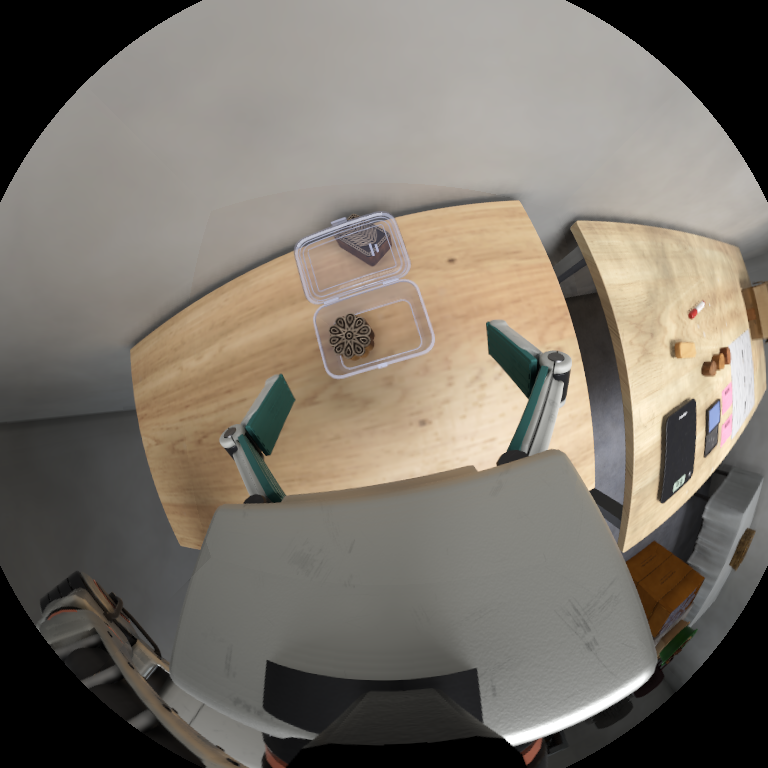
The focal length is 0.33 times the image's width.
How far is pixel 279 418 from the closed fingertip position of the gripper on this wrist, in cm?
8.0

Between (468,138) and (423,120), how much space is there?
60 millimetres

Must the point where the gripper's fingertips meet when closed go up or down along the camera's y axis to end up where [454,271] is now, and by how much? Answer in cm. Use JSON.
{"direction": "up", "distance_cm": 12.6}

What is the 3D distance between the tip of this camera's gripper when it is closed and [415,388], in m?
0.134

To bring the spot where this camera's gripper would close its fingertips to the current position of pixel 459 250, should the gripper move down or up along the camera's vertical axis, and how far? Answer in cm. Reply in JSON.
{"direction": "up", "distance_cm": 15.8}

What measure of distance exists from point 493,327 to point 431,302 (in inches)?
6.37

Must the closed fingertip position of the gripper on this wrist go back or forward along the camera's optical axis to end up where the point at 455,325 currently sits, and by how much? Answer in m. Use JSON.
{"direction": "forward", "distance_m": 0.121}

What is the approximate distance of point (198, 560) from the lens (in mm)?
42

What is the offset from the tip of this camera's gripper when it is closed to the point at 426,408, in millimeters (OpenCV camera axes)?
(50, 44, 126)

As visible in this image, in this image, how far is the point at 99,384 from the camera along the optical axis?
444 mm

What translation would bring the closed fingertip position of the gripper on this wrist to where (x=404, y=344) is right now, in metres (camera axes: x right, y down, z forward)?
(0.024, -0.032, 0.128)

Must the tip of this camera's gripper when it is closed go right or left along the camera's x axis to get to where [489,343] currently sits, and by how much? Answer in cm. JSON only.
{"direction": "right", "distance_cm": 7.0}

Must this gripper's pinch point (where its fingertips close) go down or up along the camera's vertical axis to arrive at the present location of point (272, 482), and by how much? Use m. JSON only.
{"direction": "down", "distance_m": 0.055}

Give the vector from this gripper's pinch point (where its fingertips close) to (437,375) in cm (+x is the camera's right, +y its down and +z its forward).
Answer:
(6.3, 0.5, 12.4)

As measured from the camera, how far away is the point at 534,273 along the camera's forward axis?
10.99 inches

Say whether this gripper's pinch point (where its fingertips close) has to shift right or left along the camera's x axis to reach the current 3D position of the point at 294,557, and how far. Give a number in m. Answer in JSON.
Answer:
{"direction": "left", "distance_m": 0.019}

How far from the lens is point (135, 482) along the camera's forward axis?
82.6cm

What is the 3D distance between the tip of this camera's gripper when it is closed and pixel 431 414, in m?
0.146

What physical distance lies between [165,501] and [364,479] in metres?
0.451

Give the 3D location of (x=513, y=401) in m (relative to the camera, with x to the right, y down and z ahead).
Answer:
(0.159, 0.021, 0.286)
